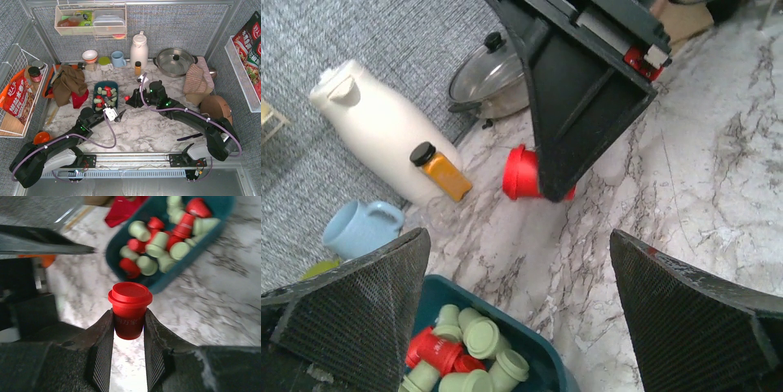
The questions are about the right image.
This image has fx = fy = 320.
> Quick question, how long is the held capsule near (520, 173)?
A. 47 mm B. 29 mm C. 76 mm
B
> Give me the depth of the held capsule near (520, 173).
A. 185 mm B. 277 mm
A
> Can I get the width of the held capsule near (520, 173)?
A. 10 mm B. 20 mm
B
